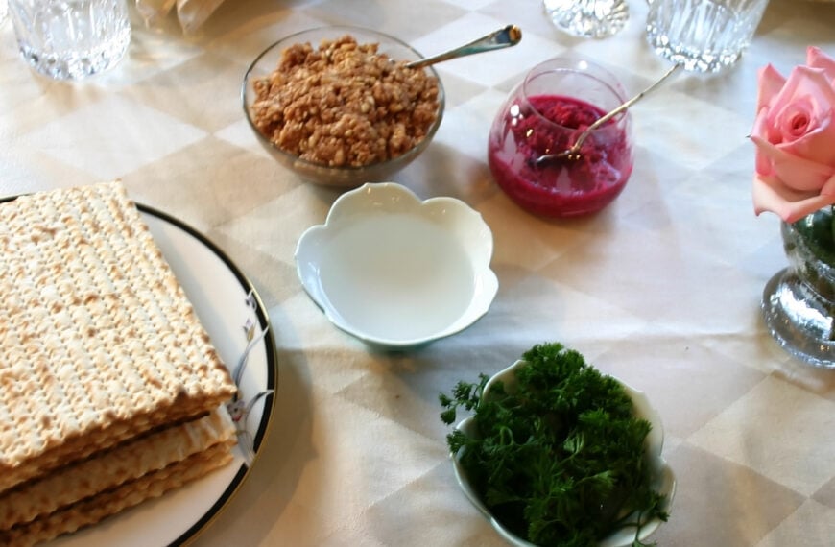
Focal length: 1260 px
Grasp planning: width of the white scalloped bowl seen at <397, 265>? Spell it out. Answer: Twelve centimetres.
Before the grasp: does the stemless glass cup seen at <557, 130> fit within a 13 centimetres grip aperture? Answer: Yes.
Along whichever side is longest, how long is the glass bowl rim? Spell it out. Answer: Thirteen centimetres.
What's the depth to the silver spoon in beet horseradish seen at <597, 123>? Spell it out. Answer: Seventy-eight centimetres.
